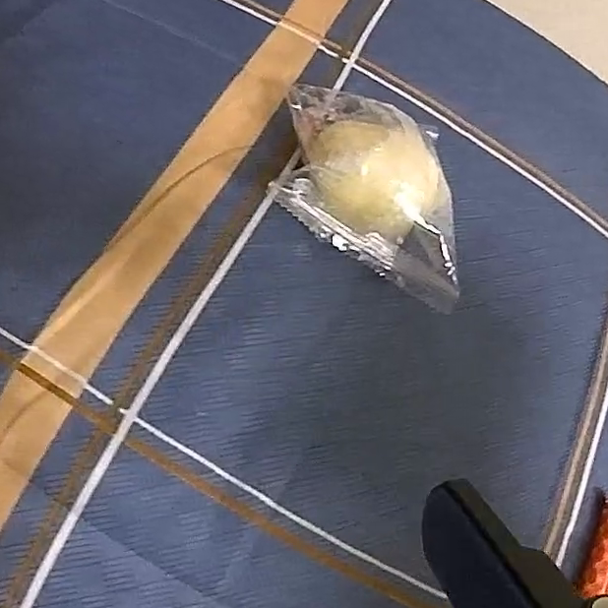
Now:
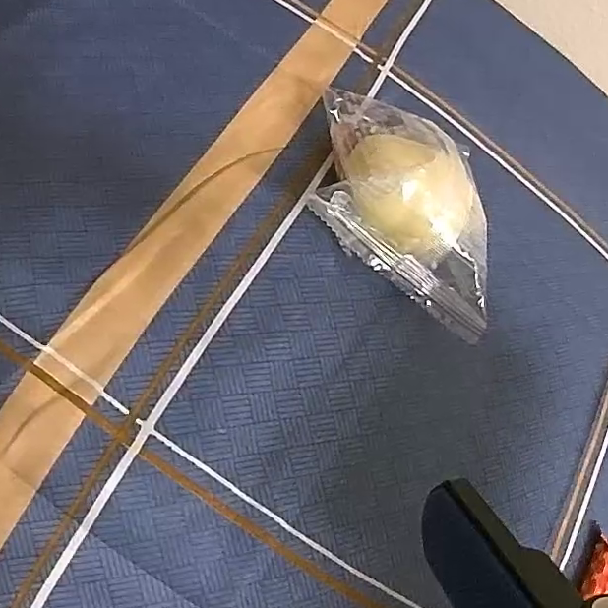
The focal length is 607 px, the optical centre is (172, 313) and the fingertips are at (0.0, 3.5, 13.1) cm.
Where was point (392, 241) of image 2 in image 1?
[355, 221]
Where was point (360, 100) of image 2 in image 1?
[323, 93]
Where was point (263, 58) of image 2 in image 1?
[230, 63]
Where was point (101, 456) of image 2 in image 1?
[88, 444]
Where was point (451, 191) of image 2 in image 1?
[410, 167]
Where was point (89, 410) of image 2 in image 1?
[74, 403]
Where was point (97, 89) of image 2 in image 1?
[73, 104]
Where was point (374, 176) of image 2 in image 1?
[331, 160]
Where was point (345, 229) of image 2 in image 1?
[308, 215]
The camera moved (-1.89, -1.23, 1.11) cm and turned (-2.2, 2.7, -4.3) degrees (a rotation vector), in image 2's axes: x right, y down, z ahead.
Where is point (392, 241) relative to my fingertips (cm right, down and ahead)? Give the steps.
In image 1: (355, 221)
Lens distortion: small
Corrected for the turn = (355, 221) rotated by (2.2, -2.7, 4.3) degrees = (332, 211)
Shift in x = 332 − 392 = -60 px
Pixels from centre = 332 − 172 = 160 px
Depth = (focal length × move right − pixels from centre × move ahead) ÷ shift = (607 × (-1.89) − 160 × 1.11) ÷ (-60) = (-1147.23 − 177.6) ÷ (-60) = -1324.83 ÷ (-60) = 22.1 cm
Right of the camera ≈ 8.5 cm
Down from the camera ≈ -2.8 cm
Offset = (right, down, depth) − fingertips = (8.5, -2.8, 22.1) − (0.0, 3.5, 13.1) = (8.5, -6.3, 9.0) cm
Between the fingers? no
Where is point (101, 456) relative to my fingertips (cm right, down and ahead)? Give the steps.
In image 1: (88, 444)
Lens distortion: small
Corrected for the turn = (88, 444) rotated by (2.2, -2.7, 4.3) degrees = (51, 413)
Shift in x = 51 − 101 = -50 px
Pixels from centre = 51 − 172 = -121 px
Depth = (focal length × move right − pixels from centre × move ahead) ÷ shift = (607 × (-1.89) − (-121) × 1.11) ÷ (-50) = (-1147.23 − (-134.31)) ÷ (-50) = -1012.92 ÷ (-50) = 20.3 cm
Right of the camera = (x − centre x) × depth ÷ focal length = (101 − 172) × 20.3 ÷ 607 = -2.4 cm
Down from the camera = (y − centre y) × depth ÷ focal length = (456 − 313) × 20.3 ÷ 607 = 4.8 cm
Offset = (right, down, depth) − fingertips = (-2.4, 4.8, 20.3) − (0.0, 3.5, 13.1) = (-2.4, 1.3, 7.2) cm
Between the fingers? no
